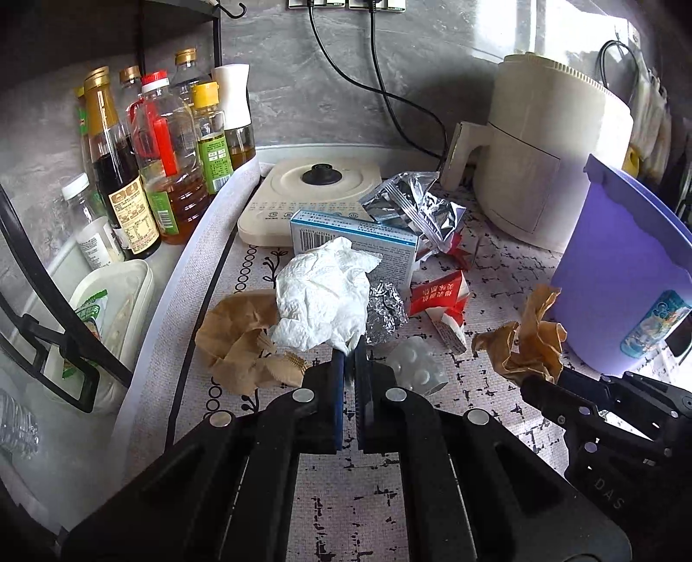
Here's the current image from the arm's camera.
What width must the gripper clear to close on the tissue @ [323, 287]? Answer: 4.2 centimetres
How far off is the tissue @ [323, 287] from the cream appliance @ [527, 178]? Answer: 29.9 centimetres
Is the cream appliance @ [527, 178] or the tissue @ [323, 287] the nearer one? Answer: The tissue
